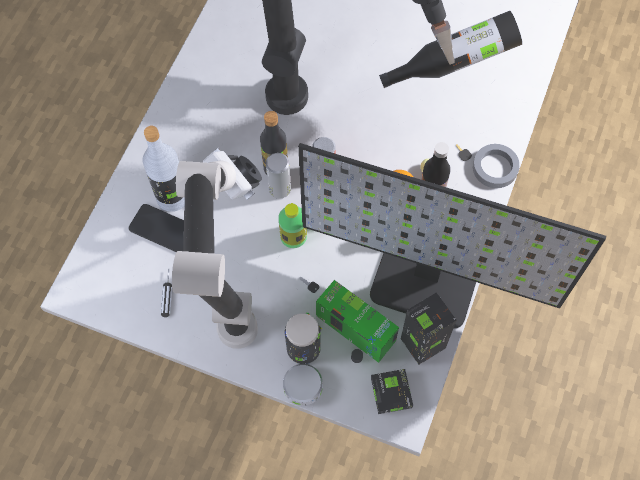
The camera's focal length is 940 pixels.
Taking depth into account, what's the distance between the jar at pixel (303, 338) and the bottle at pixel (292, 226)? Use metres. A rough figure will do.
That's roughly 0.3 metres.
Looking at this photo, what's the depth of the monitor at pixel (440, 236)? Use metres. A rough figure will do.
Roughly 1.9 metres from the viewpoint.
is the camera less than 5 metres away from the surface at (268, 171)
Yes
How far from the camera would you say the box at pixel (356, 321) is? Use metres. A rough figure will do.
It's about 2.0 metres away.
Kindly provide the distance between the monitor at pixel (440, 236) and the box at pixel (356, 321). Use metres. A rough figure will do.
~0.3 metres
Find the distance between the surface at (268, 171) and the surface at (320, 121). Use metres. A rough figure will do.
Somewhere around 0.3 metres.
